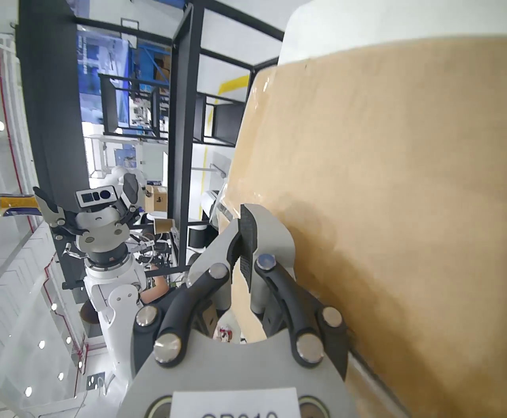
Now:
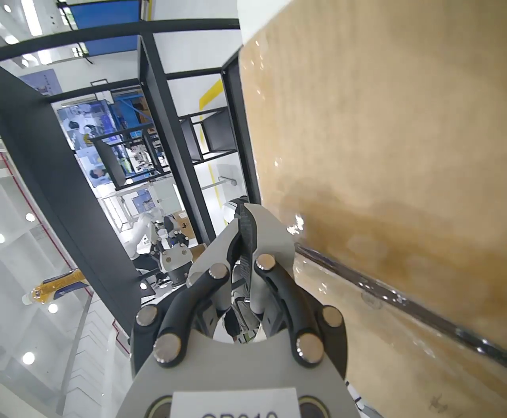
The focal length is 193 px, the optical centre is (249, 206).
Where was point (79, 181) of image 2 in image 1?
[73, 110]
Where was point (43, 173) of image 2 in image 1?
[44, 89]
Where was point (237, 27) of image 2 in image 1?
[280, 40]
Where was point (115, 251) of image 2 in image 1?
hidden
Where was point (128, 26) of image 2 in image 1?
out of view
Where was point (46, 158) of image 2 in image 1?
[52, 76]
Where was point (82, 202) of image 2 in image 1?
[68, 132]
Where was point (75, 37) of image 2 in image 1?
out of view
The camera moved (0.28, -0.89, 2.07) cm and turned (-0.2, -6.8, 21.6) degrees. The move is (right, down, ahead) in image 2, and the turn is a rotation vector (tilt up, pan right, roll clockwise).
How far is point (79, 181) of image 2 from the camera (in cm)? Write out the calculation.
In image 1: (73, 110)
Lens distortion: too large to triangulate
Depth ≈ 59.3 cm
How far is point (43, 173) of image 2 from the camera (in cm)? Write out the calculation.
In image 1: (44, 89)
Lens distortion: too large to triangulate
Depth ≈ 41.6 cm
